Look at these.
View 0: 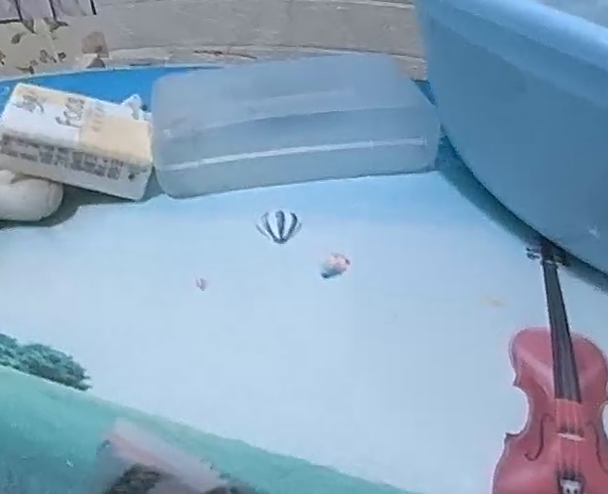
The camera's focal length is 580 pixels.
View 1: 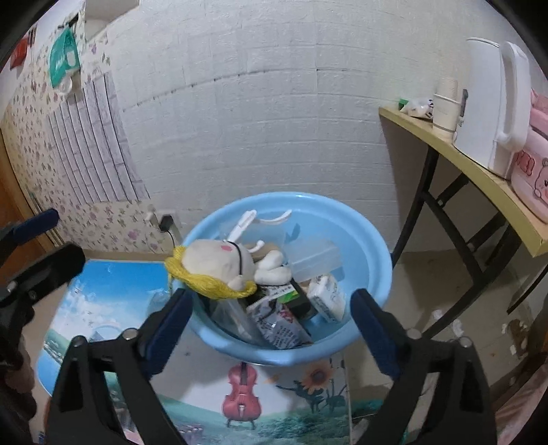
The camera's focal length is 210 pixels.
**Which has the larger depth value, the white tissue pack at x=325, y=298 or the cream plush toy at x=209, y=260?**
From the camera's viewpoint, the farther of the white tissue pack at x=325, y=298 and the cream plush toy at x=209, y=260 is the white tissue pack.

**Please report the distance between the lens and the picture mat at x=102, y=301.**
The picture mat at x=102, y=301 has a depth from the camera of 293 mm.

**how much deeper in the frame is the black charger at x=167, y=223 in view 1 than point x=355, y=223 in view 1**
From the viewpoint, the black charger at x=167, y=223 in view 1 is farther than point x=355, y=223 in view 1 by approximately 557 mm.

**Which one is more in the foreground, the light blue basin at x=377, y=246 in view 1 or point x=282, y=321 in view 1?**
Comparing how far the light blue basin at x=377, y=246 in view 1 and point x=282, y=321 in view 1 are from the camera, the nearer is point x=282, y=321 in view 1.

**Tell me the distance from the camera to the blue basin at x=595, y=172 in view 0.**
Relative to the camera, the blue basin at x=595, y=172 in view 0 sits at a depth of 157 mm.

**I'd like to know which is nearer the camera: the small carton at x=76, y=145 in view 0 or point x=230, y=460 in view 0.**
The nearer to the camera, of the small carton at x=76, y=145 in view 0 and point x=230, y=460 in view 0, is point x=230, y=460 in view 0.

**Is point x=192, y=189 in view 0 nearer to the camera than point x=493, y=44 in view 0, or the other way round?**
Between point x=493, y=44 in view 0 and point x=192, y=189 in view 0, the lens is nearest to point x=493, y=44 in view 0.

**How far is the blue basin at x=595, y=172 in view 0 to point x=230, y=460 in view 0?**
A straight line from the blue basin at x=595, y=172 in view 0 to point x=230, y=460 in view 0 would be 133 mm long.

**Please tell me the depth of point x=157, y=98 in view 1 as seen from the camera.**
Looking through the camera, point x=157, y=98 in view 1 is about 519 mm away.

